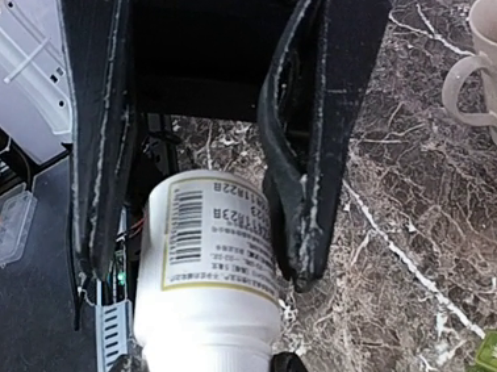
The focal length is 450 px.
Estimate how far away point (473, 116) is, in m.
0.344
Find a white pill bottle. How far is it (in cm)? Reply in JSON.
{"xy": [208, 302], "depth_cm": 8.6}
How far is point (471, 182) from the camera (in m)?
0.371
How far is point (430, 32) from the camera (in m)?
0.531
